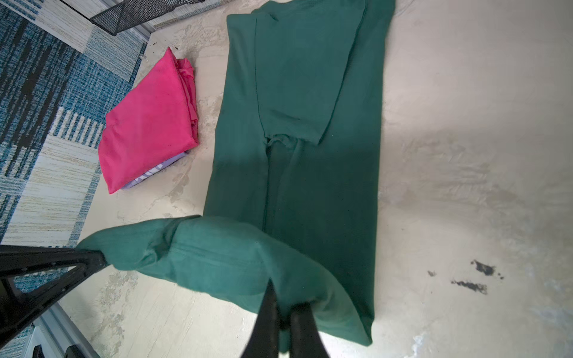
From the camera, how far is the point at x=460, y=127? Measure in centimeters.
20.2 cm

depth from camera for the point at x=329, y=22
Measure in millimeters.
300 mm

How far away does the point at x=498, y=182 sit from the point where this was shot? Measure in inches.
7.1 in

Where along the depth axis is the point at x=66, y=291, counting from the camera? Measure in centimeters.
18.0 cm

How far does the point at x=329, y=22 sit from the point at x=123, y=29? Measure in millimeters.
474 mm

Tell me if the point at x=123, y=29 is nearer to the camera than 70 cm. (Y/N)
Y

